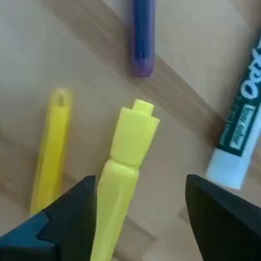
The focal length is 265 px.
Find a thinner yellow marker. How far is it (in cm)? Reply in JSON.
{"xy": [52, 150], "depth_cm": 12.3}
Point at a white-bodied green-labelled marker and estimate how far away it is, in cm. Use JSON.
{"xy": [250, 102], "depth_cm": 13.7}
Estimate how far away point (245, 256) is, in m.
0.07
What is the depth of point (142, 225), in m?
0.15
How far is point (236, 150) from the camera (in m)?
0.14
